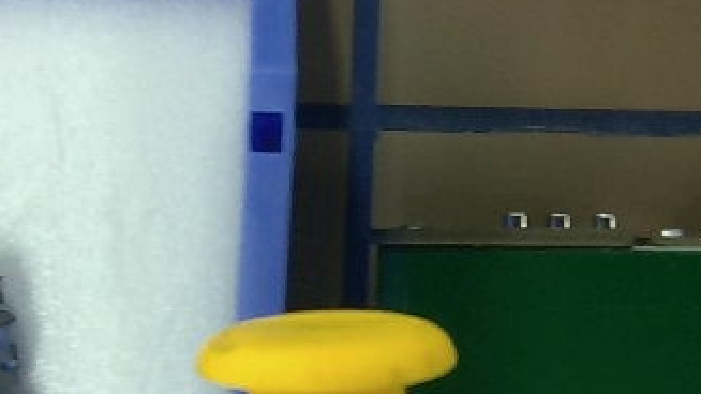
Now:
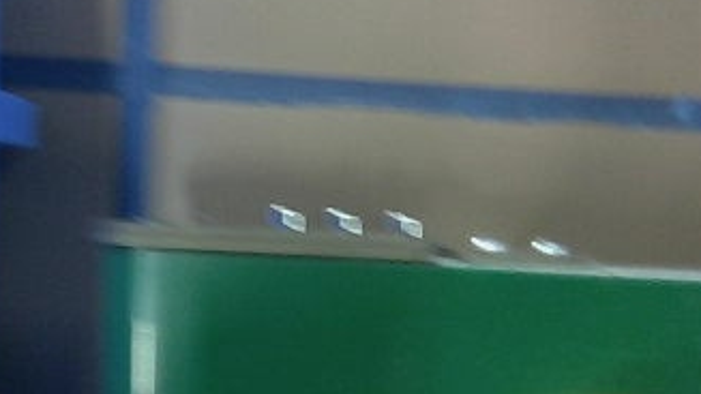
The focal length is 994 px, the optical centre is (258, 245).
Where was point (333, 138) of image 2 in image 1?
[517, 155]
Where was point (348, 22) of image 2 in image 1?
[526, 63]
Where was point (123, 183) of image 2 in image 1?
[355, 201]
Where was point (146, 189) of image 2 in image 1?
[374, 205]
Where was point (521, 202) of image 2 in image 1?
[670, 201]
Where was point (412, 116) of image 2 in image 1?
[580, 136]
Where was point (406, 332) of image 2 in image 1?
[618, 302]
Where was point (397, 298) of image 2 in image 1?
[611, 277]
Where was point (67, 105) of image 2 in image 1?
[305, 138]
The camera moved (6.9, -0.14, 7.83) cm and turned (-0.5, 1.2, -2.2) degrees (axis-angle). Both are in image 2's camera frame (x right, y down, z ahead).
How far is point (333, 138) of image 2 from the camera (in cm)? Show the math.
Match in image 1: (517, 155)
Lens distortion: small
With the camera's turn undone = (517, 155) rotated by (0.5, -1.2, 2.2) degrees = (498, 156)
Parallax in x = 498 - 333 = 165 px
Pixels from centre = 498 - 258 = 240 px
Depth = (focal length * move right - pixels from centre * move ahead) / parallax = (994 * 6.9 - 240 * 7.83) / 165 = (6858.6 - 1879.2) / 165 = 4979.4 / 165 = 30.2 cm
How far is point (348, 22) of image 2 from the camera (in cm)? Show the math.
Match in image 1: (526, 63)
Lens distortion: small
With the camera's turn undone = (526, 63) rotated by (0.5, -1.2, 2.2) degrees = (511, 65)
Parallax in x = 511 - 348 = 163 px
Pixels from centre = 511 - 258 = 253 px
Depth = (focal length * move right - pixels from centre * move ahead) / parallax = (994 * 6.9 - 253 * 7.83) / 163 = (6858.6 - 1980.99) / 163 = 4877.61 / 163 = 29.9 cm
